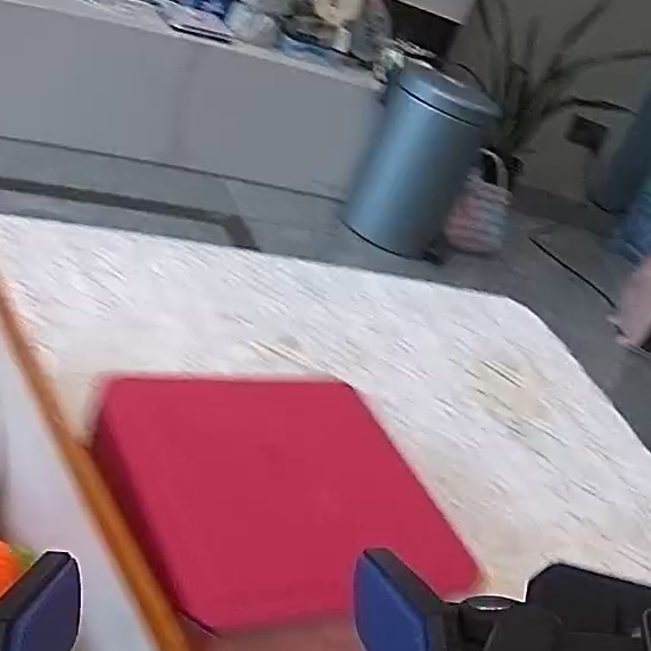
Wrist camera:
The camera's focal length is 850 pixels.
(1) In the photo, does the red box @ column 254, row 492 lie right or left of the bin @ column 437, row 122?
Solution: Left
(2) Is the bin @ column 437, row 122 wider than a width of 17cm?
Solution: Yes
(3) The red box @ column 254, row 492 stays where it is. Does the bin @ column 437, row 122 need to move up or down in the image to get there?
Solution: Down
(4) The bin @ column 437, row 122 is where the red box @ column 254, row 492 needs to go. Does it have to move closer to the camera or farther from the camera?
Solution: Farther
